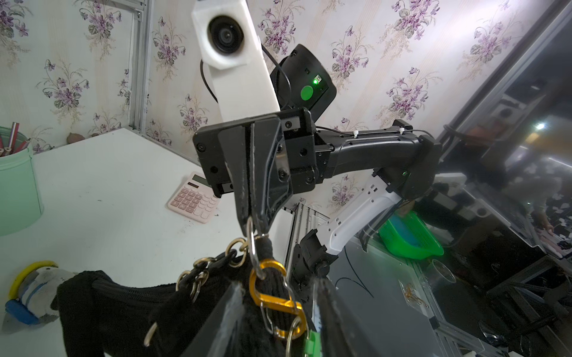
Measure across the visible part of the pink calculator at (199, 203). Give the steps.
Real size ≈ 13.0 cm
Endpoints: (179, 187), (213, 215)
Apparent size = √((213 - 179)² + (215 - 187)²) = 44 px
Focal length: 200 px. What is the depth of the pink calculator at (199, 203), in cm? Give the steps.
Depth = focal length × real size / apparent size = 200 × 13.0 / 44 = 59.1 cm
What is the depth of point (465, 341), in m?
0.626
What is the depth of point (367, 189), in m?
0.432
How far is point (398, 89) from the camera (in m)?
0.622
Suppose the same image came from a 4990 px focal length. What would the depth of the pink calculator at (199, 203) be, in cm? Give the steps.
Depth = focal length × real size / apparent size = 4990 × 13.0 / 44 = 1474.3 cm
